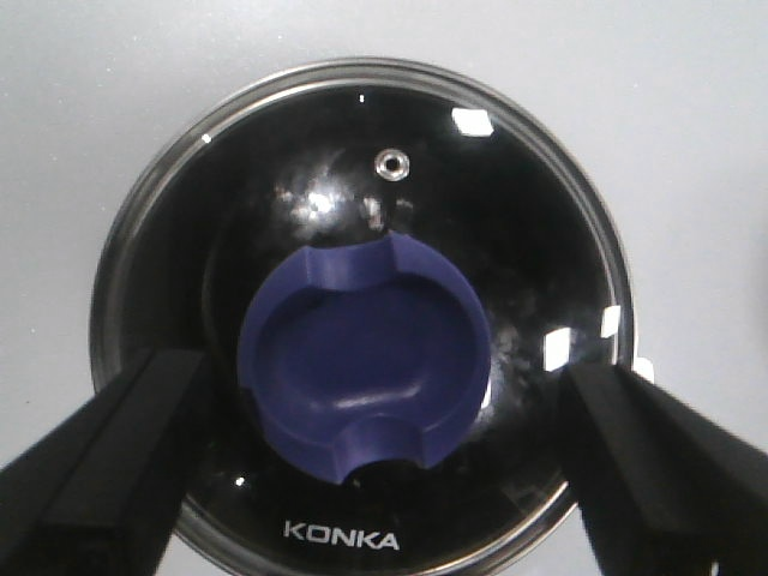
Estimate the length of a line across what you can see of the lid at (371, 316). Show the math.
Real span ~ 17.0 cm
Endpoints: (91, 316), (631, 316)
Span in the image = 631 - 91 = 540 px
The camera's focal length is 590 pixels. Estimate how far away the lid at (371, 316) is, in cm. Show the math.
Depth = focal length * real span / span in the image = 590 * 17.0 / 540 = 18.6 cm
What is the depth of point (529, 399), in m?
0.19
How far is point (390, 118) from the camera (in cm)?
18.6
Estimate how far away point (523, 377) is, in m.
0.19
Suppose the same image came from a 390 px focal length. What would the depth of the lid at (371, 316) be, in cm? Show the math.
Depth = focal length * real span / span in the image = 390 * 17.0 / 540 = 12.3 cm
